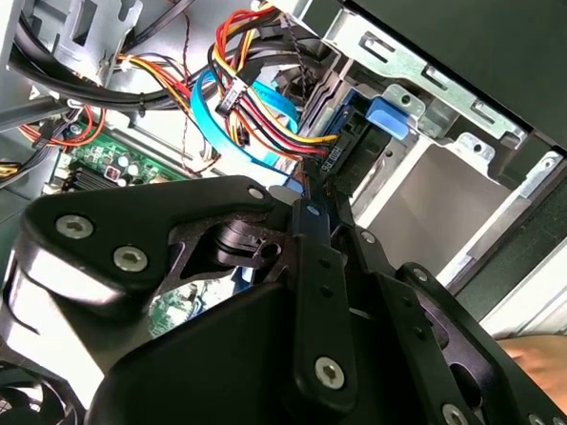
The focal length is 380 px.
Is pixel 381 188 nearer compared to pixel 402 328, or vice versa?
pixel 402 328

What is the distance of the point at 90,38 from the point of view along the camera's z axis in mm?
231

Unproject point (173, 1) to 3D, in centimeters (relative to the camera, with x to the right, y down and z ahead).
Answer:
(-7.8, -15.0, 26.7)

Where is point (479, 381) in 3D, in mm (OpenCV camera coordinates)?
(48, 42, 91)

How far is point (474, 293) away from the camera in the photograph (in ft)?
0.52

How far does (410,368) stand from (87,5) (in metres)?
0.26

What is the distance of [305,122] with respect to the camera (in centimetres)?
21.3

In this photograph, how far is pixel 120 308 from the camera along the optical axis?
2.67 inches

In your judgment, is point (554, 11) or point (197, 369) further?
point (554, 11)

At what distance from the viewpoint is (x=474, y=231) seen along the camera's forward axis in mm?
171

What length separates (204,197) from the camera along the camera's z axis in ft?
0.32

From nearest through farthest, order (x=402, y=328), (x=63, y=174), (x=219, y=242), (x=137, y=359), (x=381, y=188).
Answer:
1. (x=137, y=359)
2. (x=402, y=328)
3. (x=219, y=242)
4. (x=381, y=188)
5. (x=63, y=174)

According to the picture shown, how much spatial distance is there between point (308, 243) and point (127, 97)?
0.639 feet

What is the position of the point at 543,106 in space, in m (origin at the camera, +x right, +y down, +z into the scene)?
(0.091, -0.037, 0.128)

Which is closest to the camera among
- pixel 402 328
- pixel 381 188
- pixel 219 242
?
pixel 402 328

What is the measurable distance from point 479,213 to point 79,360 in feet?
0.55

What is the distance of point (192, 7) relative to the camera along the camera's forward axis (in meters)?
0.27

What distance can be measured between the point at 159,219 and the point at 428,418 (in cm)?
6.5

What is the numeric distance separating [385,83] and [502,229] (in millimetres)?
77

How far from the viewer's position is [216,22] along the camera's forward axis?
0.28 m

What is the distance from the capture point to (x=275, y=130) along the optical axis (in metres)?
0.15

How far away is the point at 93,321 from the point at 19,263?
0.02m
